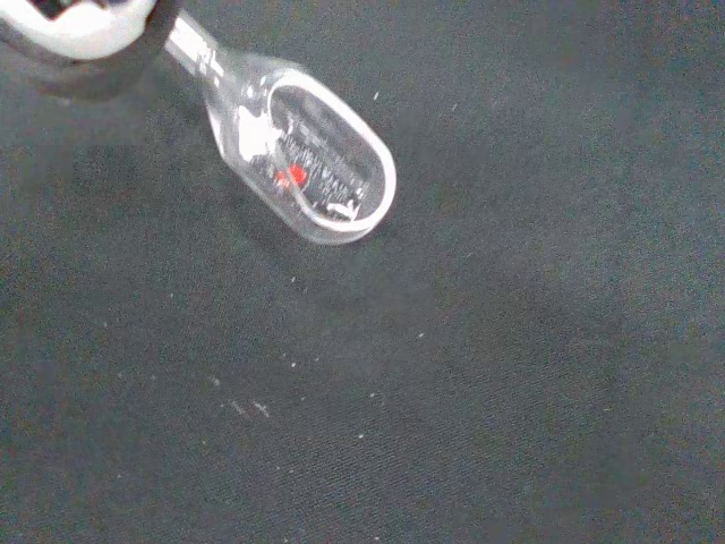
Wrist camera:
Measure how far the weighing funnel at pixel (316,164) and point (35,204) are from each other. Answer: My estimate is 3.2 inches.
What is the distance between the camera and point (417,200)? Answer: Roughly 8.8 inches from the viewpoint.
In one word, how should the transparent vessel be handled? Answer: Gently
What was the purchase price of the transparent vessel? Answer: The photo cannot show that.
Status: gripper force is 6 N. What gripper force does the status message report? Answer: The reported gripper force is 6 N.
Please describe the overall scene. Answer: A clear, scoop-like vessel with an oval opening and a narrow stem is near the top of the view, with a small red mark visible on or through it. Part of a black and white object appears in the upper left corner. The background is a dark surface scattered with small pale specks.
